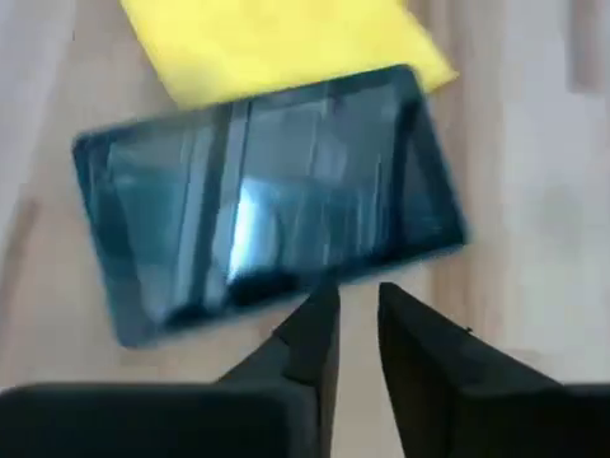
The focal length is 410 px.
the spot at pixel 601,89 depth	263 millimetres
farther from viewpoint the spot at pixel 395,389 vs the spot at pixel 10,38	the spot at pixel 10,38
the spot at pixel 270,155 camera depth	227 millimetres
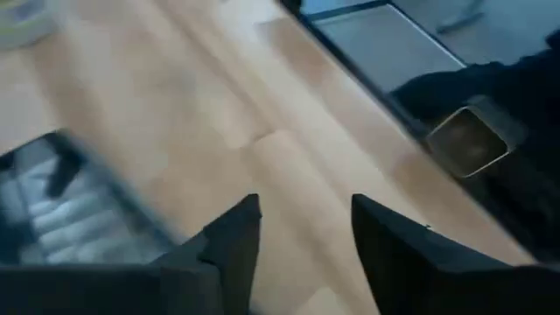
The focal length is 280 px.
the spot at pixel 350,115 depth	237 millimetres
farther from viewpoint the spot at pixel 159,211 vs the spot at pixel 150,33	the spot at pixel 150,33
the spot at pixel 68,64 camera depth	199 millimetres
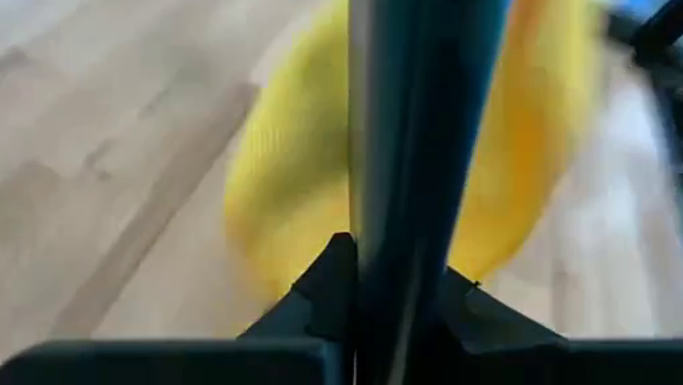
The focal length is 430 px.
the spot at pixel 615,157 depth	432 millimetres
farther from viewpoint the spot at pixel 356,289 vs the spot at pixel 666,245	the spot at pixel 666,245
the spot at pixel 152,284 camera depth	224 millimetres
